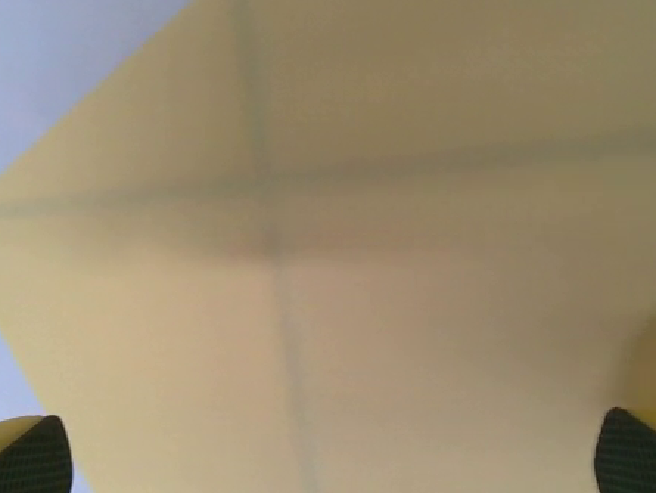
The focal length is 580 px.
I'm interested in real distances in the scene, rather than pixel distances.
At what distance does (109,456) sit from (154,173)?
0.075m

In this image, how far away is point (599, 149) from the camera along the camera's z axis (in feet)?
0.312

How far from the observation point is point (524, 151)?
0.099 meters

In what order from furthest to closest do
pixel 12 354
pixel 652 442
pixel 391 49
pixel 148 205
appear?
pixel 12 354, pixel 148 205, pixel 391 49, pixel 652 442

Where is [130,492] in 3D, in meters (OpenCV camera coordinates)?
(-0.050, 0.062, 0.147)

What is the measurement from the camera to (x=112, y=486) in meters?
0.149

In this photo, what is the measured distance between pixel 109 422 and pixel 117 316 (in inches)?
1.14

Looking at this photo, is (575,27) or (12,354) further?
(12,354)

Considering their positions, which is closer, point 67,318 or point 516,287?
point 516,287

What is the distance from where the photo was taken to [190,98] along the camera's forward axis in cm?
11.7

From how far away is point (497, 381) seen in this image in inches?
4.31

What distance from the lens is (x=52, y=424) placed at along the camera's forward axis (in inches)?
3.57

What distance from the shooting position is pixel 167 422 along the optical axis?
138 mm

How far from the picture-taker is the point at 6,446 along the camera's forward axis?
0.258ft

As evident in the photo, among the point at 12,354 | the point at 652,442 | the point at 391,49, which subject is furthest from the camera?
the point at 12,354

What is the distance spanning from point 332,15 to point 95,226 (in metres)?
0.072

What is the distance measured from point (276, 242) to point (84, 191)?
48mm

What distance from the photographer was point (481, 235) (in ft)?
0.342

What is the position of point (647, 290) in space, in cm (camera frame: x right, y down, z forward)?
(5.3, 0.7, 9.7)

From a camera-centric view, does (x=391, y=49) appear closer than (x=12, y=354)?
Yes

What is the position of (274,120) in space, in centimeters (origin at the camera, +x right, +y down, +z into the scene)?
(-1.0, -2.5, 11.2)

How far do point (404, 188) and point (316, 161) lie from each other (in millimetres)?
18

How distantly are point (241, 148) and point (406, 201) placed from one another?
0.035 meters
